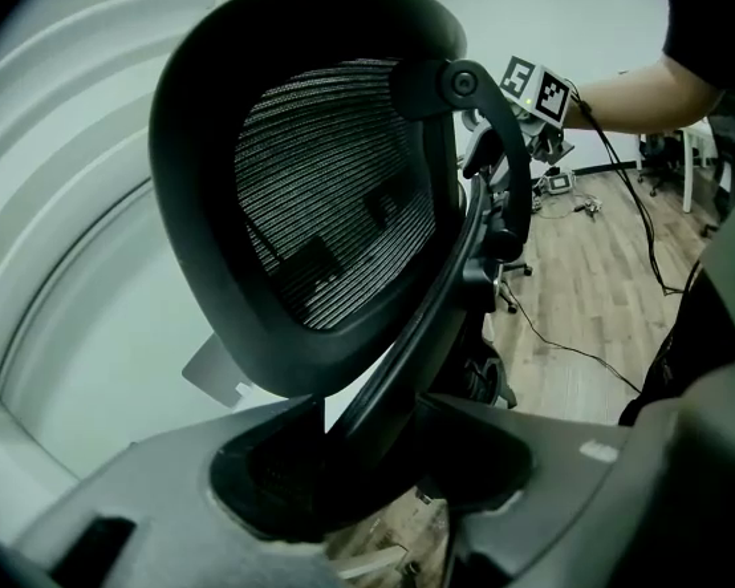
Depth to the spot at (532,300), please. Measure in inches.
The camera is separated from the spot at (532,300) by 41.8 in.
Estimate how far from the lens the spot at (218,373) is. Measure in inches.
Relative to the camera, the spot at (218,373) sits at a depth of 23.9 in.
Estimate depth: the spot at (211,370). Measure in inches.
The depth at the spot at (211,370) is 23.4 in.
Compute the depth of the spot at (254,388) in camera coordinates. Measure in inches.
The z-distance from the camera to the spot at (254,388) is 26.5 in.
